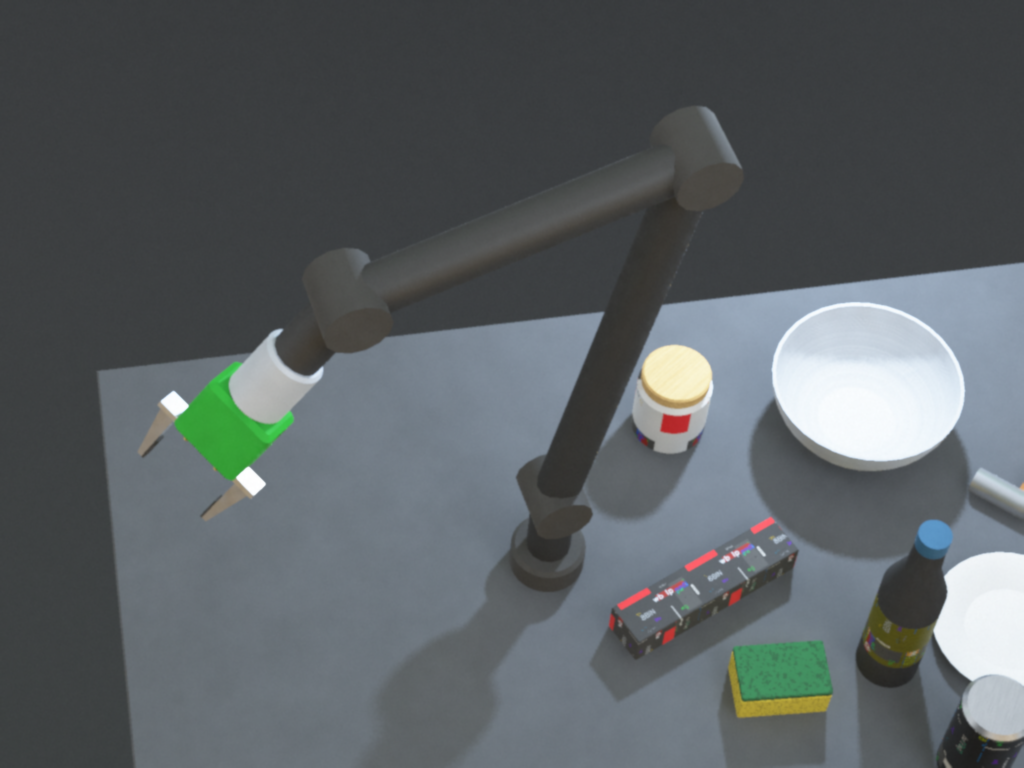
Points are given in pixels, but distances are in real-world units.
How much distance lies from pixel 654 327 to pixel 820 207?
4.324ft

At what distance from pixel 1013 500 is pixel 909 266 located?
1362 mm

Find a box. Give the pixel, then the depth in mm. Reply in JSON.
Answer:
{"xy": [703, 588], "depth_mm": 2148}

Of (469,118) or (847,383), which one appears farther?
(469,118)

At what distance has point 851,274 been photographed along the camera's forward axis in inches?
139.50

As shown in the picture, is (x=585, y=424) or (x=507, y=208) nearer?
(x=507, y=208)

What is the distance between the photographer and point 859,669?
2.145 m

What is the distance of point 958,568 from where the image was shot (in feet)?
7.209

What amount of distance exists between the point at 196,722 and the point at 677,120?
2.451 ft

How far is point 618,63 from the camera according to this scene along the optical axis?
3.776 metres

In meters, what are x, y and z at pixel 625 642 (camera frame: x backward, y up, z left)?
(-2.141, -0.245, -0.108)

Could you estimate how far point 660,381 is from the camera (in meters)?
2.212

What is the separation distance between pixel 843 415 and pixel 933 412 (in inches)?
3.57

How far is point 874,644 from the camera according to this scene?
2.093m

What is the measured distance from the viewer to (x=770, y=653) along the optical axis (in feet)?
6.914

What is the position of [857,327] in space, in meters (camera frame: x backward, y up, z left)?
(-2.323, 0.058, -0.355)

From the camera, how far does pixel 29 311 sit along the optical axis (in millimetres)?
3425

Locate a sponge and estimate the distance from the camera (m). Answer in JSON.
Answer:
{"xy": [780, 678], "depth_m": 2.093}

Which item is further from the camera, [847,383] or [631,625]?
[847,383]
